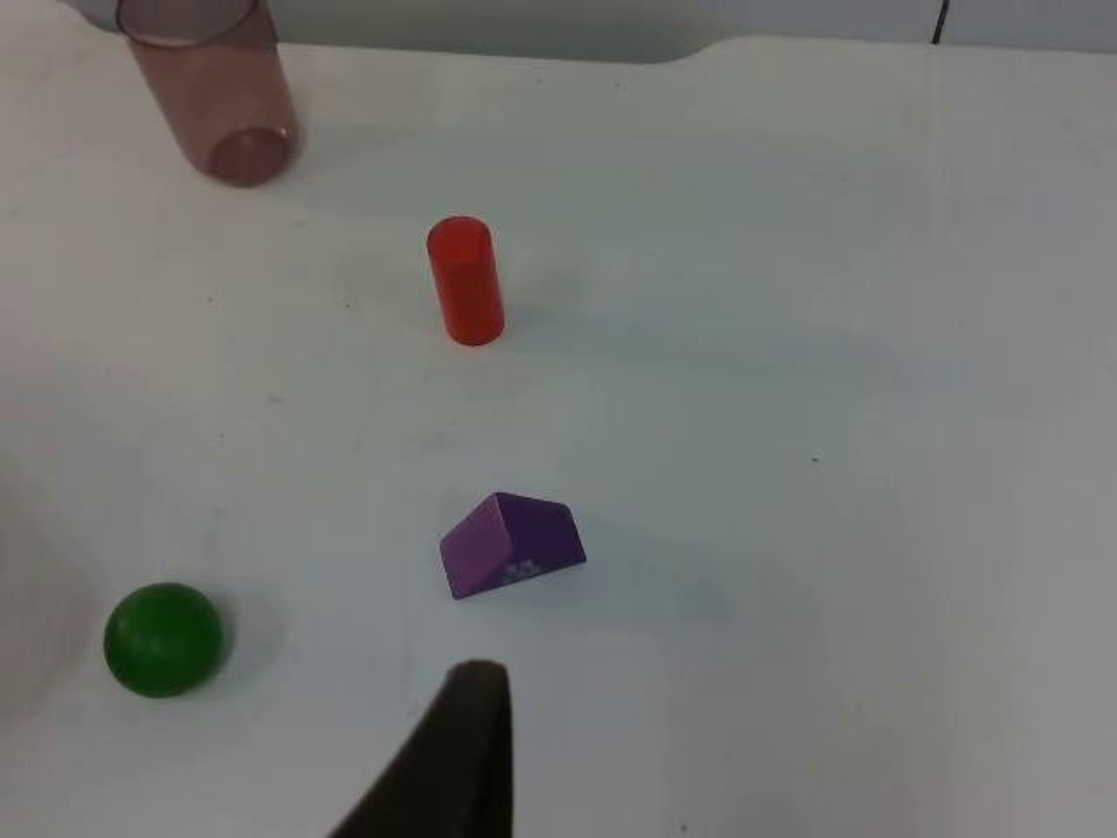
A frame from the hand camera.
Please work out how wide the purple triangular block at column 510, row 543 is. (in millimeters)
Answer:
39 mm.
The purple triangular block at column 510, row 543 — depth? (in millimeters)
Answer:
421 mm.
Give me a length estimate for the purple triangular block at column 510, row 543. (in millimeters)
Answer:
58 mm.
